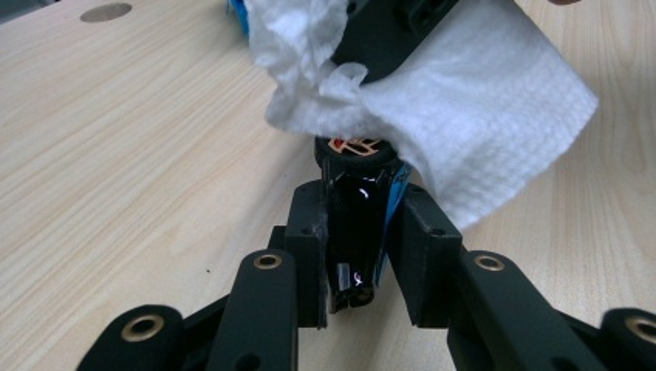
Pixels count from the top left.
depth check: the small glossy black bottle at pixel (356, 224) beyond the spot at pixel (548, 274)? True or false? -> False
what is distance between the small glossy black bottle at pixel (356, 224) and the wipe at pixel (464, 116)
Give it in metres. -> 0.044 metres
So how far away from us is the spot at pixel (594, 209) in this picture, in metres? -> 0.149 metres
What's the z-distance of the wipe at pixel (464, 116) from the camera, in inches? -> 3.7 inches
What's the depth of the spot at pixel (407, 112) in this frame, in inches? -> 3.6 inches
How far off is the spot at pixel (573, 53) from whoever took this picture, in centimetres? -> 23.7 centimetres
